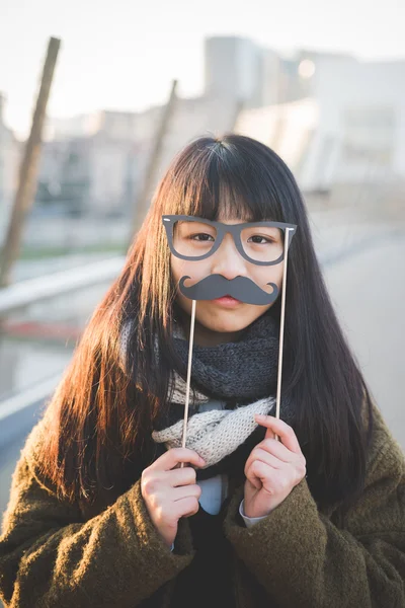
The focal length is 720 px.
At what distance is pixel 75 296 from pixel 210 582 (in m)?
2.22

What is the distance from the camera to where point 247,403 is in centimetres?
152

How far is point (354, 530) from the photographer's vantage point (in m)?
1.56

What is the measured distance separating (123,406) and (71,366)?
0.76 feet

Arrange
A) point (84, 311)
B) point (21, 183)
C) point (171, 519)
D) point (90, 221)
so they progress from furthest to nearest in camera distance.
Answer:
point (90, 221) > point (84, 311) > point (21, 183) > point (171, 519)

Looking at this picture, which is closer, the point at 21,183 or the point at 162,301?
the point at 162,301

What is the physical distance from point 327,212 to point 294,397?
7691 millimetres

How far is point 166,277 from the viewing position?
155 cm

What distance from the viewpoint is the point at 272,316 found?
5.35ft

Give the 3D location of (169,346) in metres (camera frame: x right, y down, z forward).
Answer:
(-0.07, 0.09, 1.52)

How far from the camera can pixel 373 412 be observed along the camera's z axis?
1.67m

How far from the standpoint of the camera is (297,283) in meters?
1.62

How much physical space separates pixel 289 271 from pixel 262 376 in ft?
0.85

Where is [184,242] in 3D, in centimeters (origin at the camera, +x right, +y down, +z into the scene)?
(-4, -13, 151)

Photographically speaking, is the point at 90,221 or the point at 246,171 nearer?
the point at 246,171

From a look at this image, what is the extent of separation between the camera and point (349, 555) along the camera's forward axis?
1451 millimetres

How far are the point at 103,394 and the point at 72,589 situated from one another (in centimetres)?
40

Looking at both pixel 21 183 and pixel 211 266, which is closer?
pixel 211 266

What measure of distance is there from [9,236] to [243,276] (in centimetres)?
190

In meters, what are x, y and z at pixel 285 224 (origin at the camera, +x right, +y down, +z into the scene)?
(0.17, -0.16, 1.49)

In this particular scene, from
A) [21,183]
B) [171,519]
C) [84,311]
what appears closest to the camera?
[171,519]

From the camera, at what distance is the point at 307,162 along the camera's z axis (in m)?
8.27

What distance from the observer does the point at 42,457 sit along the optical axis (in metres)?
1.63
